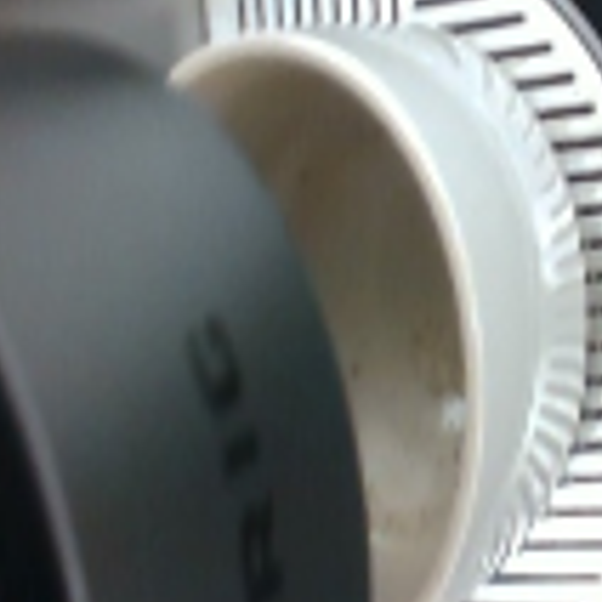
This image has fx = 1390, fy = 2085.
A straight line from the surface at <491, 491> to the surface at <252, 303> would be 13 cm long.
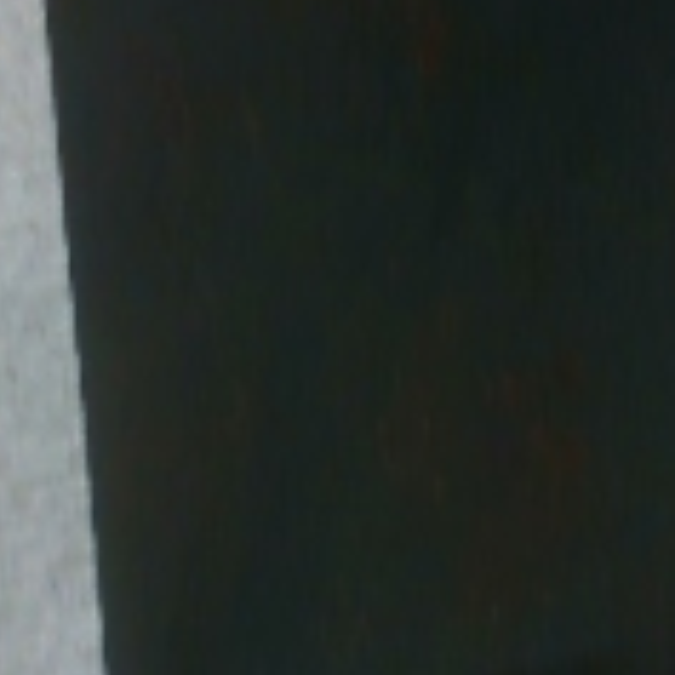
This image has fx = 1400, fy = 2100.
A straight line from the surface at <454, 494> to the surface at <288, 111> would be 10 cm long.
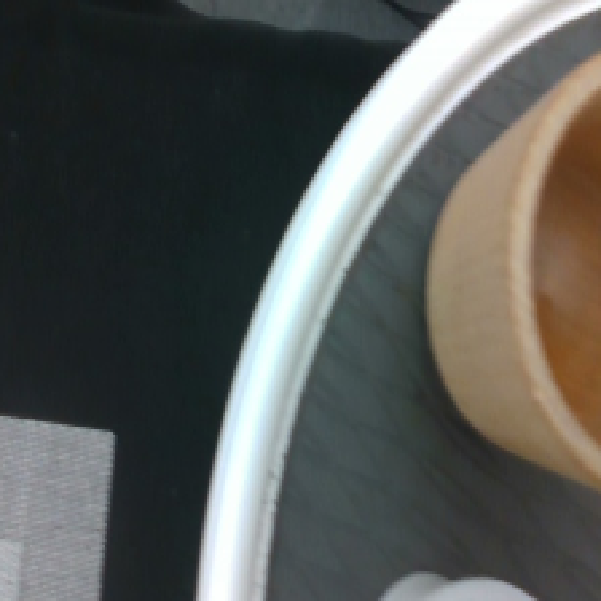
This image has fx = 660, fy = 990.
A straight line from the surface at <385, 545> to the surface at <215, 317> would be 19 cm long.
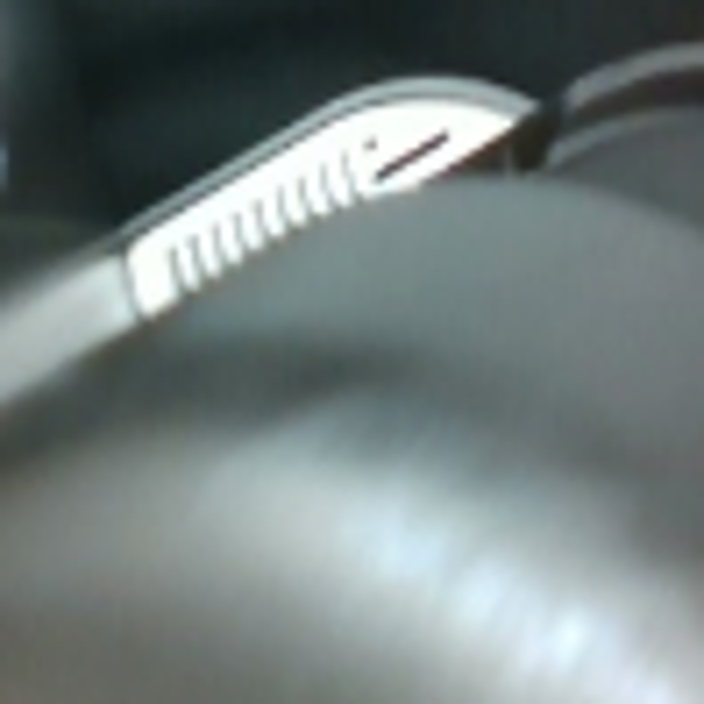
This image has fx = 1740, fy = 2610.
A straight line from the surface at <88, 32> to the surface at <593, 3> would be 13 cm long.
